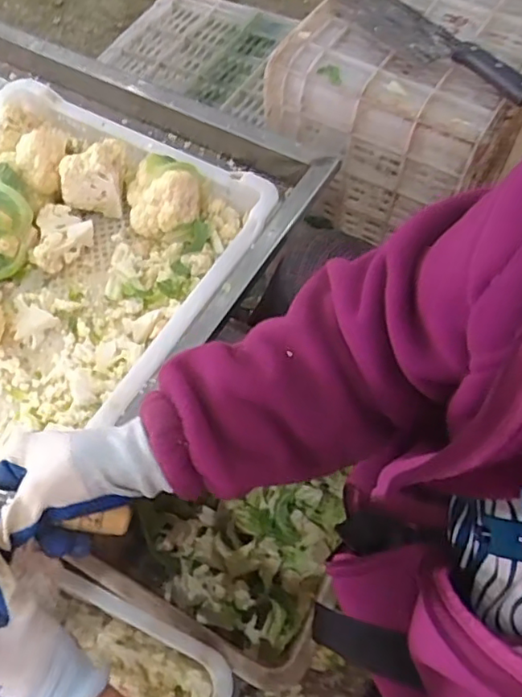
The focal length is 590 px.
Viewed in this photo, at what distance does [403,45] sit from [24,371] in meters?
0.560

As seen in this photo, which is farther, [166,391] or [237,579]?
[237,579]

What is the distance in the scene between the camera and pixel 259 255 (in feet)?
2.109

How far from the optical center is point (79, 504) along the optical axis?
38.6 centimetres

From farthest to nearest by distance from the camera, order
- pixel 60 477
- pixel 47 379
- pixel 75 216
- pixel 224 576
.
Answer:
pixel 224 576 > pixel 75 216 > pixel 47 379 > pixel 60 477

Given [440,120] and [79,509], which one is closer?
[79,509]

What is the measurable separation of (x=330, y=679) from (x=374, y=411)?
0.588m

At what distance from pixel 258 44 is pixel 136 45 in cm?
20.9

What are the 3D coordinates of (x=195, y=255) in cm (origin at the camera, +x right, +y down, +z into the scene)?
(-7.4, -10.4, 65.6)

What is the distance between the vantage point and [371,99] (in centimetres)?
66.1

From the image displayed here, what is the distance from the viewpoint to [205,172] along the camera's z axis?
681 mm

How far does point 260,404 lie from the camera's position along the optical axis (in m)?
0.391

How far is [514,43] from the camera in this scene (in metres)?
0.691

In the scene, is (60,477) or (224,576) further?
(224,576)

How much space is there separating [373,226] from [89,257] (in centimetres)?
38.8

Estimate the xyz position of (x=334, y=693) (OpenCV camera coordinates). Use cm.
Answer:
(9.8, 46.5, 84.0)

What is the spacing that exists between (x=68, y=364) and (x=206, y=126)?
0.353 metres

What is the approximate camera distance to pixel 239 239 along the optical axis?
638 mm

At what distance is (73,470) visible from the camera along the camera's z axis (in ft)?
1.255

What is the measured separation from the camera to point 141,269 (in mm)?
668

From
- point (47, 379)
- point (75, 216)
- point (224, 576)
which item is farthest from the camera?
point (224, 576)

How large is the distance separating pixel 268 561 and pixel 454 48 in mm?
664

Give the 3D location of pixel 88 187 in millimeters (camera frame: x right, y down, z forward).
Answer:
(-200, -186, 667)
